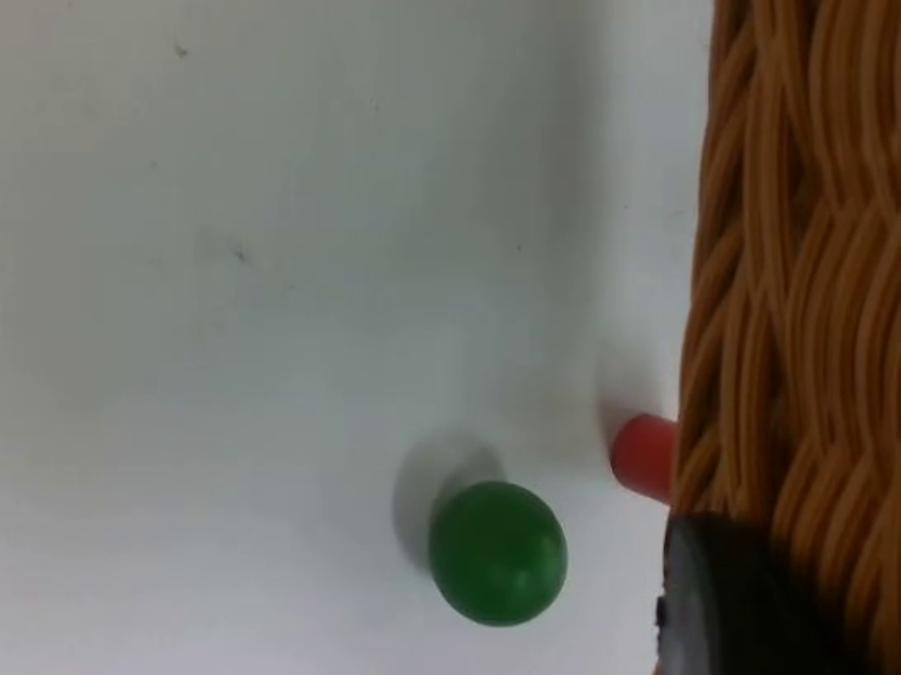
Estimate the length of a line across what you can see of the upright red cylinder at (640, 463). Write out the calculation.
True size ≈ 2.8 cm
Endpoints: (636, 491), (650, 414)
Size in the image = sqrt((650 - 636)^2 + (491 - 414)^2) = 78 px
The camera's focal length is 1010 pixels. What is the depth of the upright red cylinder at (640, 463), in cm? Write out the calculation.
Depth = focal length * true size / size in the image = 1010 * 2.8 / 78 = 36.3 cm
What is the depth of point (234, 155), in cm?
29.4
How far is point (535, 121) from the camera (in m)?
0.338
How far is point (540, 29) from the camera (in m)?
0.336
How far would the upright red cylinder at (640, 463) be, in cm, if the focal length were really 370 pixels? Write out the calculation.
Depth = focal length * true size / size in the image = 370 * 2.8 / 78 = 13.3 cm
